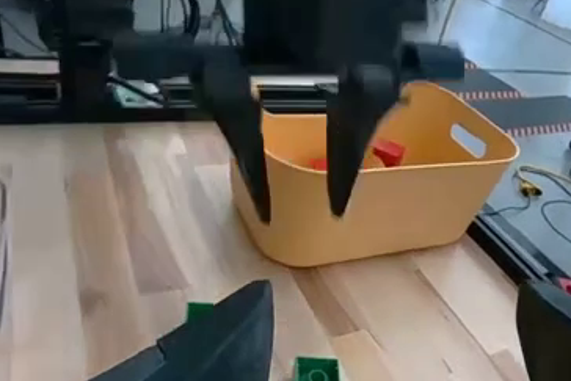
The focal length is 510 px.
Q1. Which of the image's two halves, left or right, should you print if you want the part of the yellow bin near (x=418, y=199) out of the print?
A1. left

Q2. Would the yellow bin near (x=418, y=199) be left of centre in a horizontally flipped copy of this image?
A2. yes

